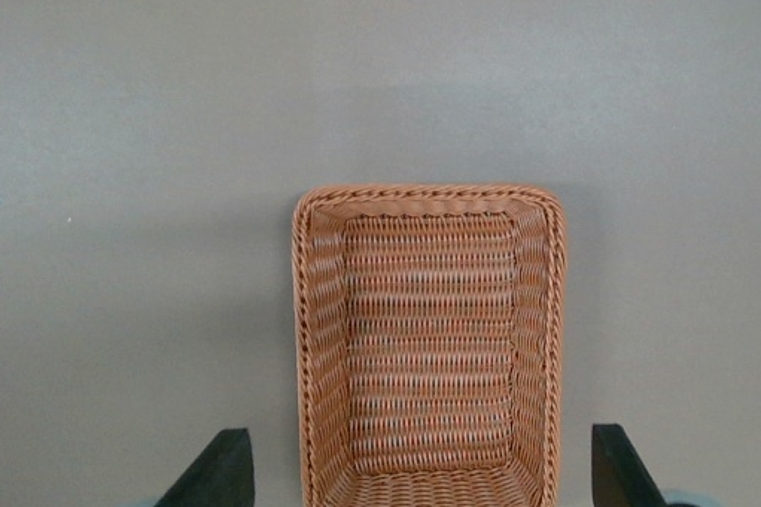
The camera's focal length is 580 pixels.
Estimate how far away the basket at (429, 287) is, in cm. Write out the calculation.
Actual size ≈ 23.8 cm
Edge pixels: (298, 360), (560, 360)
Size in pixels = 560 - 298 = 262 px
Distance from the camera = focal length * actual size / size in pixels = 580 * 23.8 / 262 = 52.7 cm
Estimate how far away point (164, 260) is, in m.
0.564
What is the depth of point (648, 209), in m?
0.570
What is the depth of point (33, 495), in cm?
58.8
